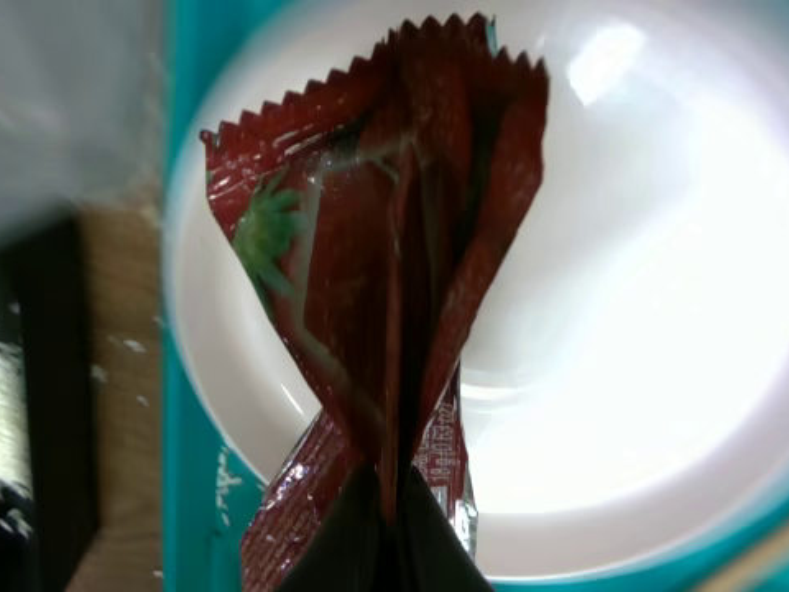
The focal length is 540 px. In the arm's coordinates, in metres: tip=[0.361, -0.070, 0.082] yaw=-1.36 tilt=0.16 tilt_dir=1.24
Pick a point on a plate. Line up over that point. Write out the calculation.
Plate: at (673, 372)
Where the gripper would land: (420, 316)
Offset right in the image ≈ 0.077 m
Offset up in the image ≈ -0.011 m
Image right, in the arm's axes = (cos(yaw), sin(yaw)) = (cos(-1.36), sin(-1.36)) = (0.209, -0.978)
Image up, in the arm's axes = (-sin(yaw), cos(yaw)) = (0.978, 0.209)
Move = offset right × image right + offset up × image up = 0.077 × (0.209, -0.978) + (-0.011) × (0.978, 0.209) = (0.005, -0.078) m
New position = tip + move = (0.361, -0.070) + (0.005, -0.078) = (0.366, -0.148) m
Distance to move = √(0.005² + (-0.078)²) = 0.078 m
Lined up before moving (within 0.02 m)? 0.078 ≥ 0.02, so no
